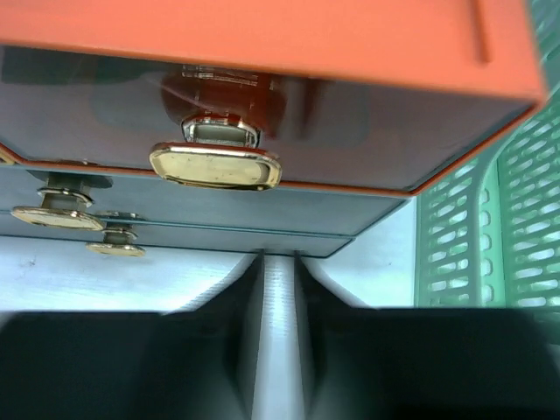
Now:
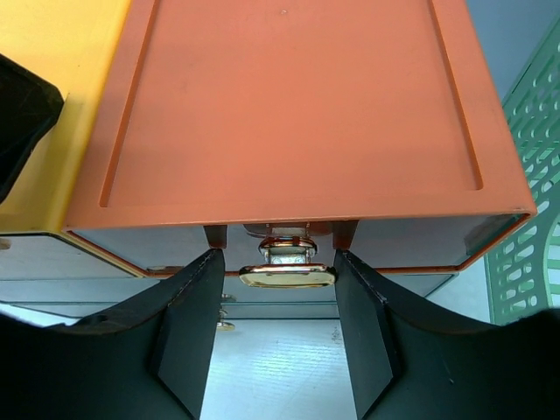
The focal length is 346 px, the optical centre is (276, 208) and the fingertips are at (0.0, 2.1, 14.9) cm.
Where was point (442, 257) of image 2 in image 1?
[400, 175]
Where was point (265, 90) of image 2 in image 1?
out of view
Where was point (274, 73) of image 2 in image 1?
out of view
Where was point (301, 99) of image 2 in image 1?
out of view
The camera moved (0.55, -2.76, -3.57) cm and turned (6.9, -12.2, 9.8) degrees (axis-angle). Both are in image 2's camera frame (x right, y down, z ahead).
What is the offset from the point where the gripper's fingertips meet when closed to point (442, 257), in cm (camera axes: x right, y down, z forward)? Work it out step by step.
In image 1: (400, 175)
Lens distortion: small
Corrected for the turn = (400, 175) rotated by (-6.9, 12.2, -9.8) degrees = (485, 186)
Shift in y = 186 - 257 = -71 px
Pixels from centre = 186 - 208 = -22 px
Depth = (focal length * move down - pixels from centre * move ahead) / shift = (346 * (-2.76) - (-22) * (-3.57)) / (-71) = (-954.96 - 78.54) / (-71) = -1033.5 / (-71) = 14.6 cm
Right of the camera = (x - centre x) * depth / focal length = (442 - 276) * 14.6 / 346 = 7.0 cm
Down from the camera = (y - centre y) * depth / focal length = (257 - 208) * 14.6 / 346 = 2.1 cm
From the fingertips = (right, down, depth) - fingertips = (7.0, 2.1, 14.6) - (0.0, 2.1, 14.9) = (7.0, 0.0, -0.3) cm
Between the fingers? no
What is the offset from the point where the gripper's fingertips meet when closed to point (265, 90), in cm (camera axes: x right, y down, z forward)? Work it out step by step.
In image 1: out of view, so can't triangulate
Depth by eye ~ 14.2 cm
Right of the camera = (x - centre x) * depth / focal length = (265 - 276) * 14.2 / 346 = -0.5 cm
Down from the camera = (y - centre y) * depth / focal length = (90 - 208) * 14.2 / 346 = -4.8 cm
From the fingertips = (right, down, depth) - fingertips = (-0.5, -4.8, 14.2) - (0.0, 2.1, 14.9) = (-0.5, -6.9, -0.7) cm
Between the fingers? no
